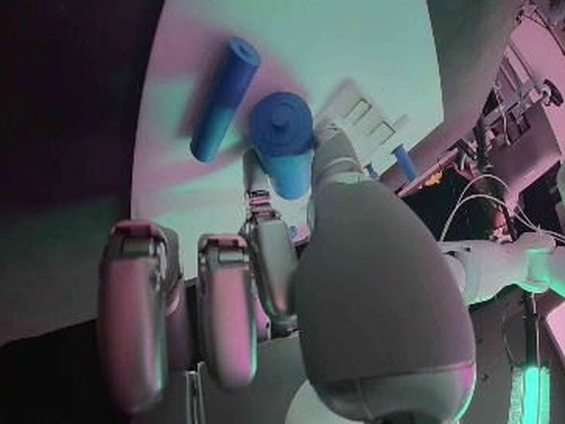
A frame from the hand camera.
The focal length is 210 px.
Measured along its longest side, the blue cylinder near (240,61) is about 4.7 cm.
From the look of it, the blue cylinder near (240,61) is 6.5 cm from the camera.
